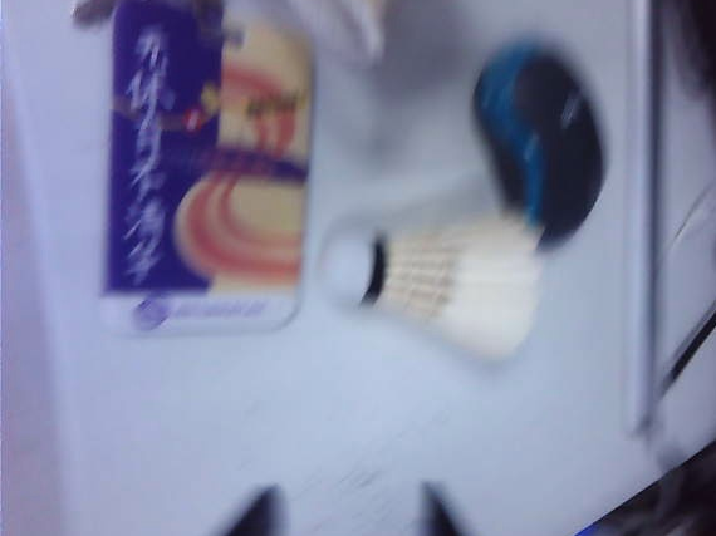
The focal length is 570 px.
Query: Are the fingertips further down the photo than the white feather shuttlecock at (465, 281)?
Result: yes
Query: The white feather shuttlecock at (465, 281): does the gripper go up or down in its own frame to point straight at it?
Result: down
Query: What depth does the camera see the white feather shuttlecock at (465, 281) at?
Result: 27.5 centimetres
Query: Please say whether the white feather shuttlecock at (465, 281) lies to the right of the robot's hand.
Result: yes
